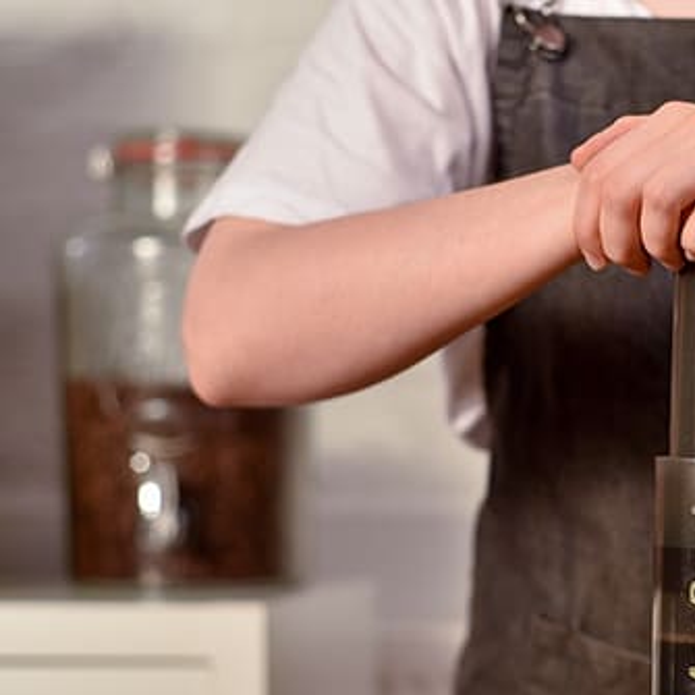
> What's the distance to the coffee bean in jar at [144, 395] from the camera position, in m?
Around 2.21 m.
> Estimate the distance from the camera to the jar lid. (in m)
Around 2.23 m.
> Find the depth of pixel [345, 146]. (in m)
Around 1.57 m.
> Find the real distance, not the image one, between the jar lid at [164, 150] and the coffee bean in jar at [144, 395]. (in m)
Around 0.18 m.
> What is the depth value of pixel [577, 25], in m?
Around 1.64 m.
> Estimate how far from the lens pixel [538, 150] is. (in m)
Around 1.64 m.
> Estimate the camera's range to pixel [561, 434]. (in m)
Around 1.63 m.
